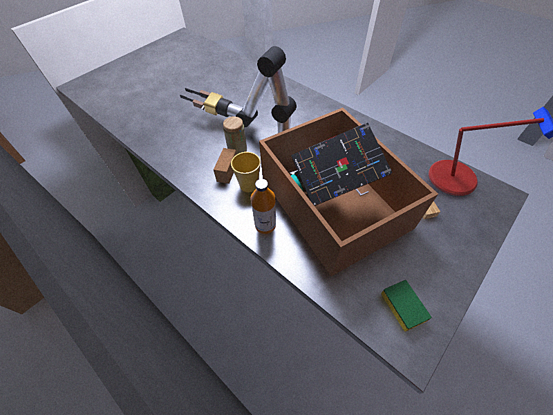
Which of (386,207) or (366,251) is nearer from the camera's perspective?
(366,251)

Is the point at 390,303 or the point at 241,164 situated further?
the point at 241,164

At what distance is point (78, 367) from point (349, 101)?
8.868 feet

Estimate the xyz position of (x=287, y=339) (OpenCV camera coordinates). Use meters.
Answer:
(0.056, 0.692, 1.599)

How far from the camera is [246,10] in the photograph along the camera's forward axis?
2263mm

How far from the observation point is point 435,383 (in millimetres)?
1469

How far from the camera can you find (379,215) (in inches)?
36.53

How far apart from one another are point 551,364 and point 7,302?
278.7 cm

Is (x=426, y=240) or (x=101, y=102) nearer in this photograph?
(x=426, y=240)

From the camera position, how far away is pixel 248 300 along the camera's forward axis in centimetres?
172.1

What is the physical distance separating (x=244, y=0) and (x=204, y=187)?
188.4 cm

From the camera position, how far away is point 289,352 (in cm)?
156.2

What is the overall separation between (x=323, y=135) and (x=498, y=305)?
4.855 feet

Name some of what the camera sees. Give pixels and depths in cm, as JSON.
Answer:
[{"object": "jar", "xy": [235, 134], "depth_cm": 99.7}, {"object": "cup", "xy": [246, 166], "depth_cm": 98.7}, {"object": "book", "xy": [341, 164], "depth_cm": 81.9}, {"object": "sponge", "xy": [406, 305], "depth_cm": 74.3}]

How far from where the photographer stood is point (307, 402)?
4.710ft

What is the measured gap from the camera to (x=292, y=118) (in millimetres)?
1201

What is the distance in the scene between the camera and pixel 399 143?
1.108 m

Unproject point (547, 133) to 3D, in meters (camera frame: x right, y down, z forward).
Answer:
(0.686, -0.186, 0.769)
